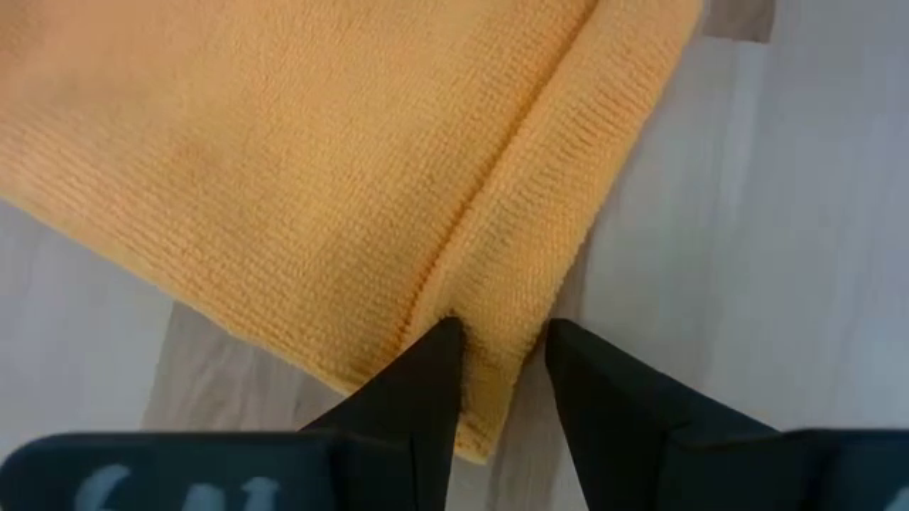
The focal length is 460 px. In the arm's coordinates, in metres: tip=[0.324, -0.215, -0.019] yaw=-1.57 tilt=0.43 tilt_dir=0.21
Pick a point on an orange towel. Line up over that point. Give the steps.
Orange towel: pixel (500, 307)
Where the gripper would land: (501, 340)
Gap right in the image: about 0.000 m
Gap up in the image: about 0.008 m
Image right, in the arm's axes = (cos(yaw), sin(yaw)) = (cos(-1.57), sin(-1.57)) = (0.001, -1.000)
Image up, in the arm's axes = (-sin(yaw), cos(yaw)) = (1.000, 0.001)
Move = gap right * image right + gap up * image up = 0.000 * (0.001, -1.000) + 0.008 * (1.000, 0.001) = (0.008, 0.000) m
New position = tip + move = (0.324, -0.215) + (0.008, 0.000) = (0.332, -0.215) m
Length of the move = sqrt(0.008^2 + 0.000^2) = 0.008 m
Lined up already (within 0.02 m)? 0.008 < 0.02, so yes
